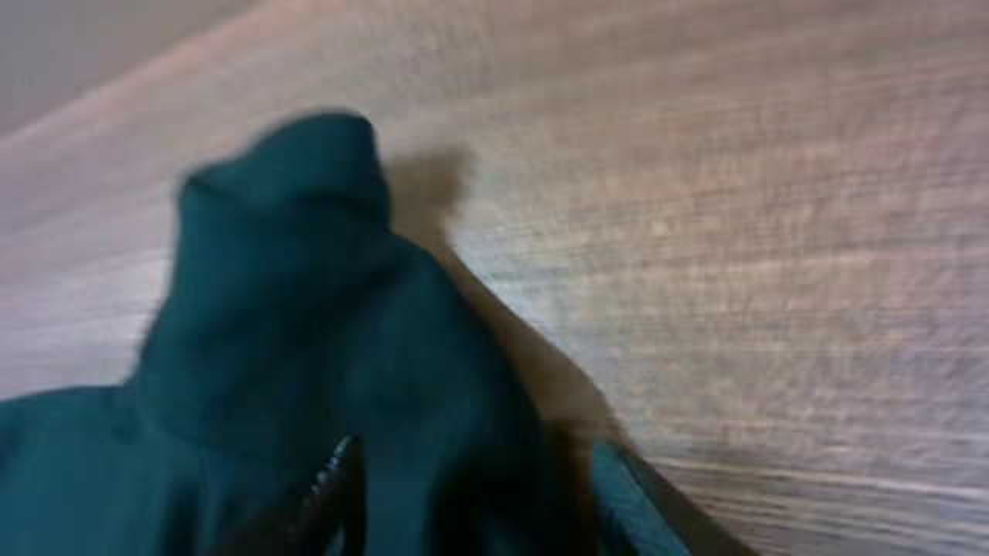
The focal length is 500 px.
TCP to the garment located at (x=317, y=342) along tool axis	4.7 cm
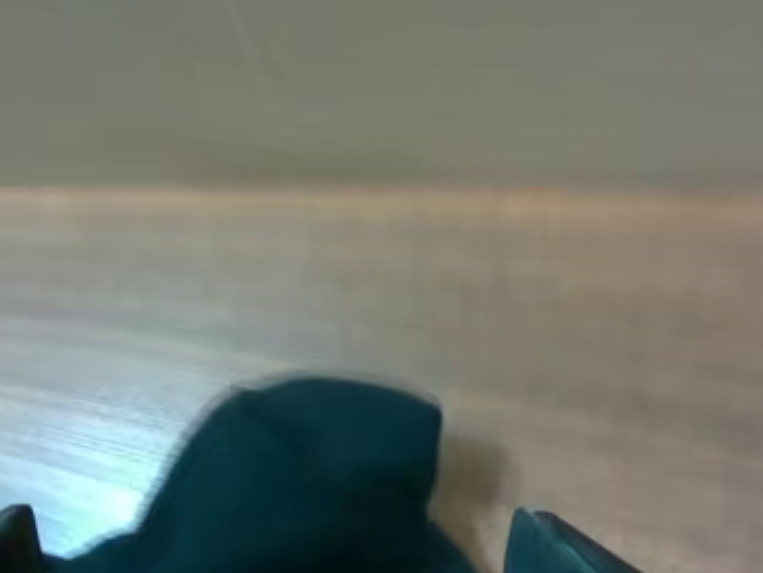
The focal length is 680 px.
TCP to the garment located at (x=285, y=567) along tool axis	7.4 cm
